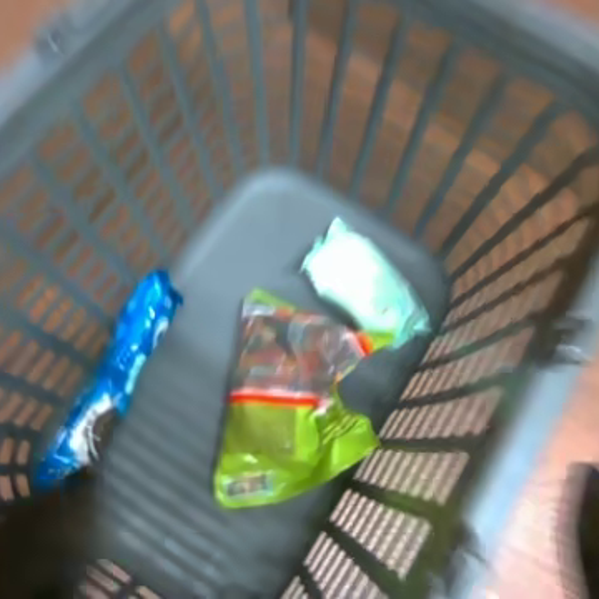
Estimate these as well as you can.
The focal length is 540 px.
To crop this photo so the lime-green packet at (285, 423) is cut out but the blue packet at (112, 391) stays in, which side should be trimmed: right or left?
Right.
If the blue packet at (112, 391) got shoved toward the lime-green packet at (285, 423), would it move to the right from the camera's view?
Yes.
